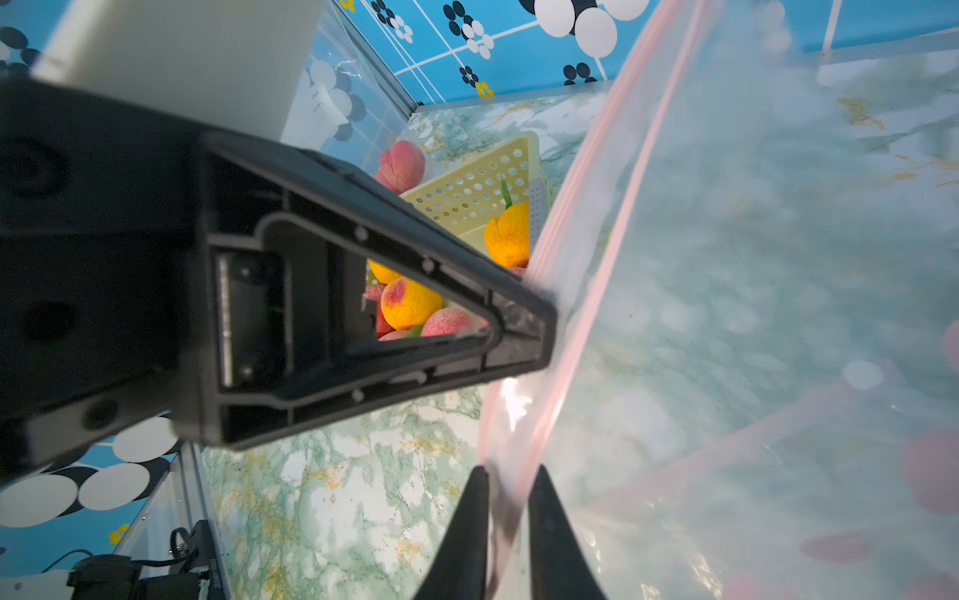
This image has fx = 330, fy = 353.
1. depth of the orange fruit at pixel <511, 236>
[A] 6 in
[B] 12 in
[B] 12 in
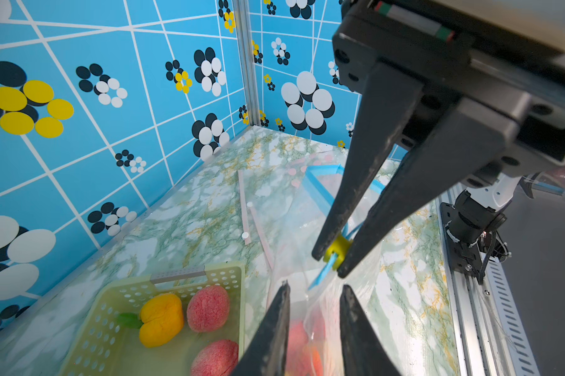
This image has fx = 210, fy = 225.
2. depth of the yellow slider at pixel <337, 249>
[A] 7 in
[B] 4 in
[B] 4 in
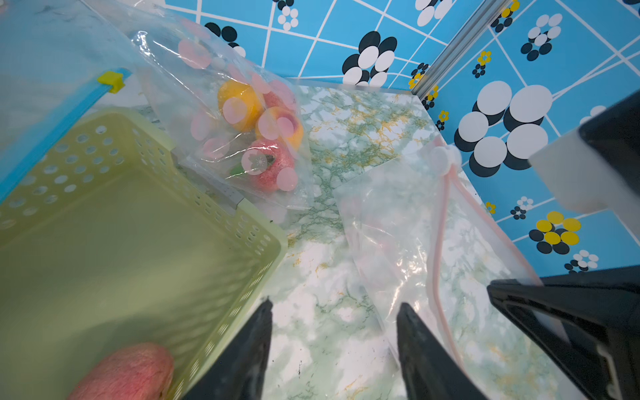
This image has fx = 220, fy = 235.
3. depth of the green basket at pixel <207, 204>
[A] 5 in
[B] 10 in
[B] 10 in
